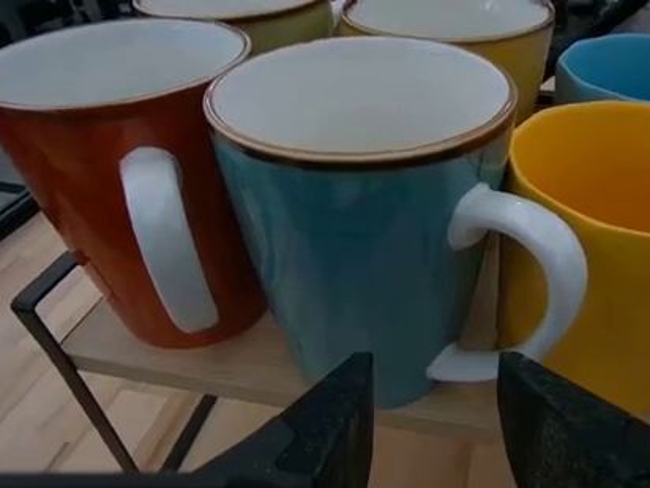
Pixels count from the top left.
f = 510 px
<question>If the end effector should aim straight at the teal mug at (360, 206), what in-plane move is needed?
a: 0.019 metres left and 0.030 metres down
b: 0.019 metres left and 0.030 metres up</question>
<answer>b</answer>
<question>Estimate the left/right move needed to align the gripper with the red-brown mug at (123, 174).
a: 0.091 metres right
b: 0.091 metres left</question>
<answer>b</answer>
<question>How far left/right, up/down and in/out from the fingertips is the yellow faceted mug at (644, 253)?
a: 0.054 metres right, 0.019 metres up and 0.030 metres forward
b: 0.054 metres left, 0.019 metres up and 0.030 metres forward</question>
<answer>a</answer>
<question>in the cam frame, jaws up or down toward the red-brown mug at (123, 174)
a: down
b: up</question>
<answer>b</answer>
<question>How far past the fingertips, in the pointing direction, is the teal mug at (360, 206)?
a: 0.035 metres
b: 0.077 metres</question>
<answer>a</answer>
